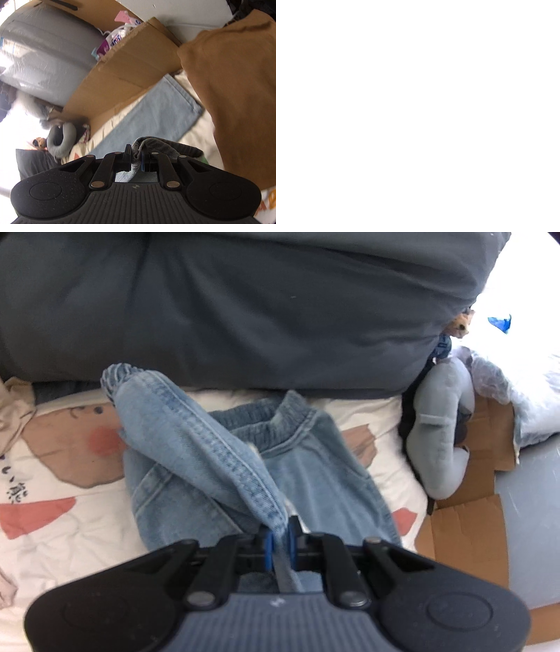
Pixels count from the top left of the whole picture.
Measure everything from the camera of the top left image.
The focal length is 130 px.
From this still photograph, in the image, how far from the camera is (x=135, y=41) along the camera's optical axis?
0.920 feet

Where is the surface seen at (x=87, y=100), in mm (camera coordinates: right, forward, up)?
(-261, 622, 84)

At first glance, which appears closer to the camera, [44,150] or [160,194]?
[160,194]

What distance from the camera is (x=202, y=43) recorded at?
0.194m

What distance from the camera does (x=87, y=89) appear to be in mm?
519

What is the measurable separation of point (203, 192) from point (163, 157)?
0.042 m

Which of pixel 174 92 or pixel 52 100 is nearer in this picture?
pixel 174 92

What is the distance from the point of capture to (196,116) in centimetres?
29.6

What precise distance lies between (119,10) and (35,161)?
1.097m

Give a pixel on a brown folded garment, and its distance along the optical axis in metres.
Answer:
[238,89], 0.140 metres

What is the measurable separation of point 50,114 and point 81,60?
49.2 cm

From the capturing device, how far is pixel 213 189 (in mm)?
48

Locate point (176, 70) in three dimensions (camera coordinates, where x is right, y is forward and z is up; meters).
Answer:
(0.128, 0.394, 0.158)

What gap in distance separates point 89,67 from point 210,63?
0.493 meters

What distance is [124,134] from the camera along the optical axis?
0.484 metres

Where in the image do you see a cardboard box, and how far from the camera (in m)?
(131, 69), 0.384 m

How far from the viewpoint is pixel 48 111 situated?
71.1 cm

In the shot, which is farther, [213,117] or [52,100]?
[52,100]

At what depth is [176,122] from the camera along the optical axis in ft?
1.103
